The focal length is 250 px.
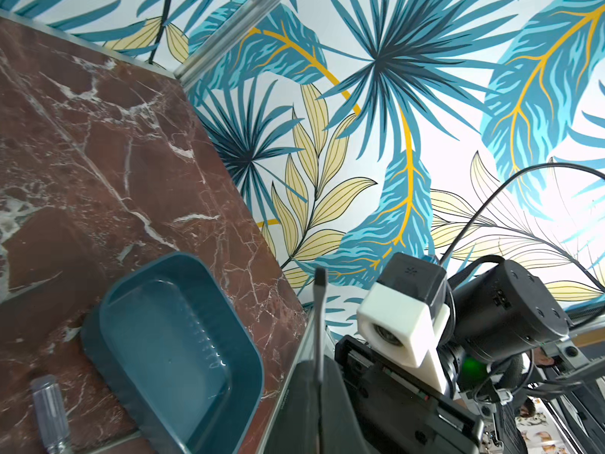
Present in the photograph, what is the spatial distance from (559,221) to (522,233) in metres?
0.078

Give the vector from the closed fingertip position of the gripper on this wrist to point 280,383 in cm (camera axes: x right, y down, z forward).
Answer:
(-5.0, 25.8, 44.2)

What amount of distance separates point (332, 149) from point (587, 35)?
0.549 meters

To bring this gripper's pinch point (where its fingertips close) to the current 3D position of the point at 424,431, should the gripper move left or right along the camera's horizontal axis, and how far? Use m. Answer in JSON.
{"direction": "right", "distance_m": 0.065}

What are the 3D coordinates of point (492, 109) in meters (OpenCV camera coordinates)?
(0.429, -0.247, 0.545)

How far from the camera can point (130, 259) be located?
0.381m

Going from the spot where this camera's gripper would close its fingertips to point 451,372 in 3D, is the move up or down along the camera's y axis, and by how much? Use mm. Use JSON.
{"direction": "down", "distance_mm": 52}

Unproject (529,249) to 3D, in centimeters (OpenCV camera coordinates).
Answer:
(56.1, 5.2, 59.6)

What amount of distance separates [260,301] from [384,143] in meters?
0.472

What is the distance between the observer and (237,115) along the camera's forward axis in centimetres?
72.7

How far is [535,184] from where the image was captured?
55.7cm

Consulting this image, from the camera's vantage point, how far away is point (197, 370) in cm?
39.1

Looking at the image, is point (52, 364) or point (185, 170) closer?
point (52, 364)

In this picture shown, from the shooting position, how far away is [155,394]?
0.332 metres

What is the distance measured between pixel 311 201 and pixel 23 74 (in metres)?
0.557

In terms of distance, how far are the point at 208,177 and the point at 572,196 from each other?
84.3cm

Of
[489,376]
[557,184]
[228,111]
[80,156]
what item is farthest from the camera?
[228,111]

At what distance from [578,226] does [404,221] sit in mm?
386

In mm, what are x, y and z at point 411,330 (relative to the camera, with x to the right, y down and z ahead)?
(52, 46, 117)

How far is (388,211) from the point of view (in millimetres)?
669

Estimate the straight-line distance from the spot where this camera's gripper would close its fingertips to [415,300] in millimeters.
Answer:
60

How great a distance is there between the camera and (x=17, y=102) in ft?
1.133

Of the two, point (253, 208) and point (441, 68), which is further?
point (253, 208)

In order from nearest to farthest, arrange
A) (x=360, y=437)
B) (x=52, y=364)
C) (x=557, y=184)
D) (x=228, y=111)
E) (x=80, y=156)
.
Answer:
(x=360, y=437) < (x=52, y=364) < (x=80, y=156) < (x=557, y=184) < (x=228, y=111)

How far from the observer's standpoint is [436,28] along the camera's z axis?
0.543 metres

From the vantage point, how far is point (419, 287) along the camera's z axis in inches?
4.93
